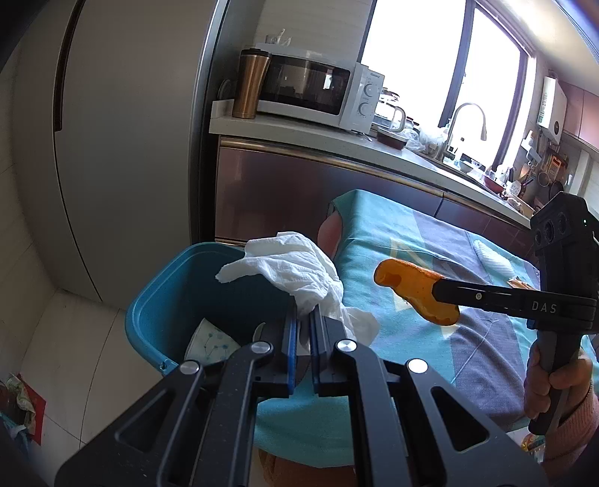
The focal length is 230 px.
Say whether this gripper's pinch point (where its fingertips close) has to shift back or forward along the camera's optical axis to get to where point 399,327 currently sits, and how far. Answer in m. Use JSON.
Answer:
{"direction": "forward", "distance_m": 0.075}

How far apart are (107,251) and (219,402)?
82.3cm

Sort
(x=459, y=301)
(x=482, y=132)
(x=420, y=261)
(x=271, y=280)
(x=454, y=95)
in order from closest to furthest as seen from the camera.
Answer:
1. (x=271, y=280)
2. (x=459, y=301)
3. (x=420, y=261)
4. (x=482, y=132)
5. (x=454, y=95)

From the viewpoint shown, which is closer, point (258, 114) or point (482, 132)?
point (258, 114)

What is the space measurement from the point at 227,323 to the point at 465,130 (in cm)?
156.2

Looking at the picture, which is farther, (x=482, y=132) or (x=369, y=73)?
(x=482, y=132)

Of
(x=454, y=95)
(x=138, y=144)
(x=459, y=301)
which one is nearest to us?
(x=459, y=301)

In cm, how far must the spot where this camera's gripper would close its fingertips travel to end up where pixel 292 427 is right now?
10.3

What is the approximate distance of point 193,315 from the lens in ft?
1.11

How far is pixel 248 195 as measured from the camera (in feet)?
2.06

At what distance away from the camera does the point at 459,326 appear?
0.22 meters

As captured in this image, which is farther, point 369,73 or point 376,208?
point 369,73

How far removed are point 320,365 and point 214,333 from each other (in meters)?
0.32

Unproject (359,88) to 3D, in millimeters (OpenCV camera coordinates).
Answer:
(185, -486, 590)

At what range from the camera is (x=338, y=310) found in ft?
0.44

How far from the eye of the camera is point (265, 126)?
0.52 metres

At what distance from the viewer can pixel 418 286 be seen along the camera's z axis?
0.17 metres

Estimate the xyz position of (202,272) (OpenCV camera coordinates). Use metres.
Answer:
(-0.150, 0.045, 0.325)

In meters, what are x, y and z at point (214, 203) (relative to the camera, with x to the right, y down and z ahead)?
(-0.255, -0.117, 0.639)

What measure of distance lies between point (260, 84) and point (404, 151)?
23.86 inches

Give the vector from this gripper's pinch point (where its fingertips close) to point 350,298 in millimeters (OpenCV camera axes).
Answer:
(51, 22, 98)

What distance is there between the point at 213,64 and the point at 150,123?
20.6 cm

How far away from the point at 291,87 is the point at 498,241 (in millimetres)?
1124

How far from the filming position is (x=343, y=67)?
56.1cm

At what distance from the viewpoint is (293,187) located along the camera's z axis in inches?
24.50

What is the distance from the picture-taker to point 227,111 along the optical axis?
548mm

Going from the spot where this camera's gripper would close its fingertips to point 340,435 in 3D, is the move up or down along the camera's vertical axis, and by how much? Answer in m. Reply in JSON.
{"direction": "down", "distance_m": 0.103}
